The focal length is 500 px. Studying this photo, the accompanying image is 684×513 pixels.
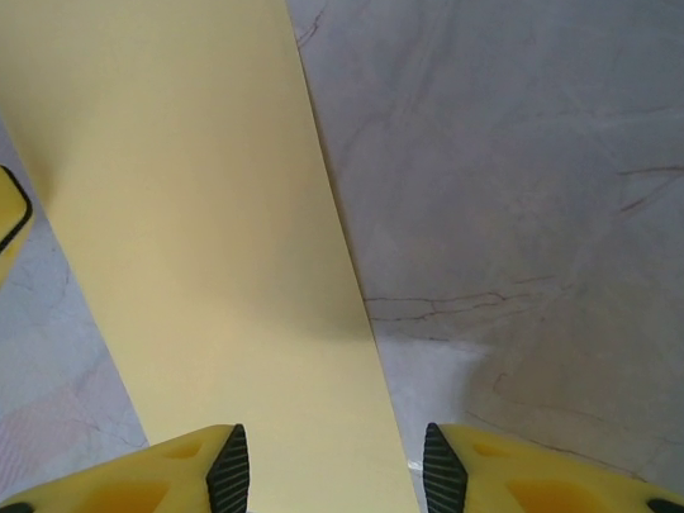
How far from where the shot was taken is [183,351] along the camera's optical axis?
14.8 cm

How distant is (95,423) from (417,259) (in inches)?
7.43

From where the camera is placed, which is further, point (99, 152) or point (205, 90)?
point (99, 152)

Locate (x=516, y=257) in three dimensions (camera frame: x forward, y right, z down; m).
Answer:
(0.080, 0.028, 0.000)

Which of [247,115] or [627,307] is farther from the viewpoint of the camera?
[247,115]

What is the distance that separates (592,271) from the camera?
74mm

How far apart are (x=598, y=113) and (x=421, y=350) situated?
52mm

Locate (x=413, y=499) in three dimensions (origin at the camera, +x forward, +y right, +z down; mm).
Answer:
(115, 17, 57)

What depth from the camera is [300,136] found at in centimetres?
9.4

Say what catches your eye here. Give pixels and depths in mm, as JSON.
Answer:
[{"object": "paper", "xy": [183, 209], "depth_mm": 123}]

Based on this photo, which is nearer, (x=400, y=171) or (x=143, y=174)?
(x=400, y=171)

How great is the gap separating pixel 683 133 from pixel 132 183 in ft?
0.391

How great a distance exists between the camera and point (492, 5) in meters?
0.068

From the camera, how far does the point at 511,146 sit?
7.4cm

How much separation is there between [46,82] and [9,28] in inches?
0.73

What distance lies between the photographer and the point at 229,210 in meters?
0.113

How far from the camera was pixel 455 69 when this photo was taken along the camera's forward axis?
2.92 inches

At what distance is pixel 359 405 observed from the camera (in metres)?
0.114
